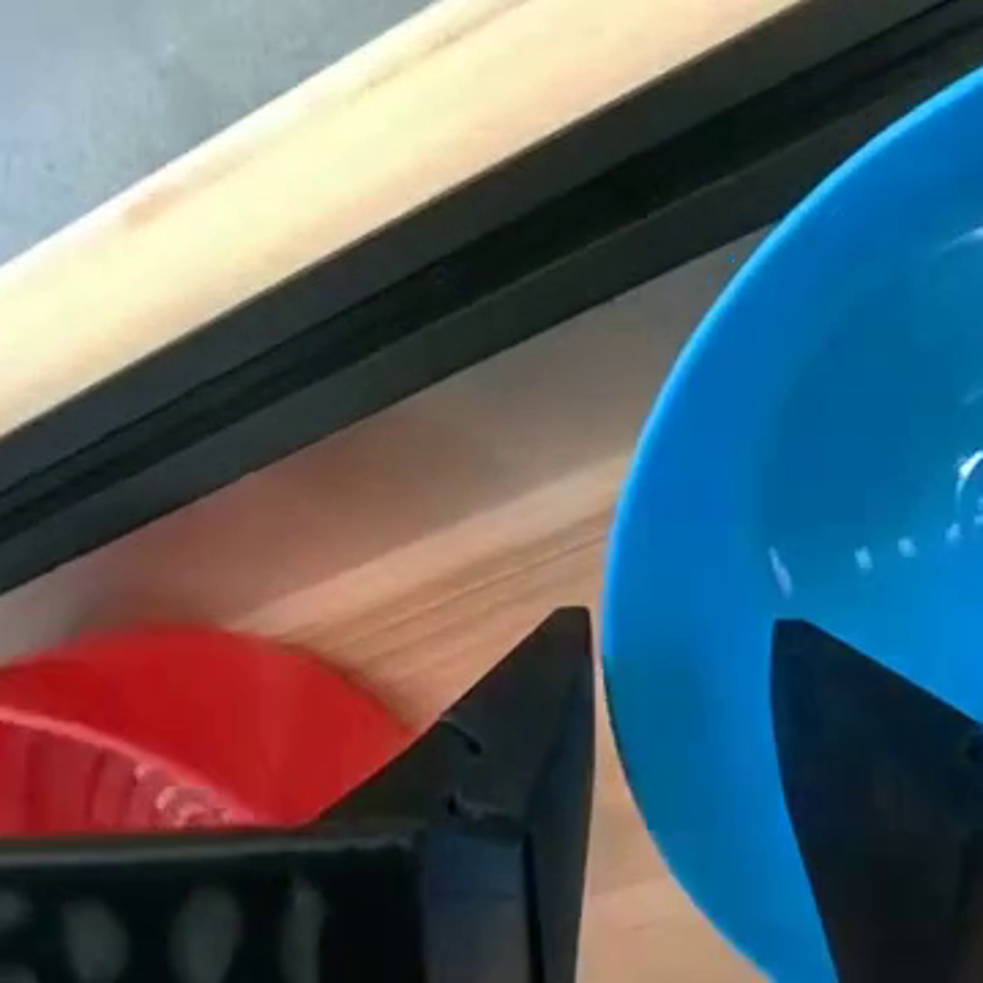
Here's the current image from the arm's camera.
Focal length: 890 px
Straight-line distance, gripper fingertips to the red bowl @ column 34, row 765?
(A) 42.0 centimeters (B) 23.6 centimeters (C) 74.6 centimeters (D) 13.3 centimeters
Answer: (D)
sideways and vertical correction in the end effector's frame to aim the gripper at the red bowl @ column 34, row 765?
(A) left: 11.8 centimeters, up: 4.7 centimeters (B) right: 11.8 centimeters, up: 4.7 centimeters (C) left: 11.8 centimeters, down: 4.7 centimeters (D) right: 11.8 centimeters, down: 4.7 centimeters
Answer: (C)
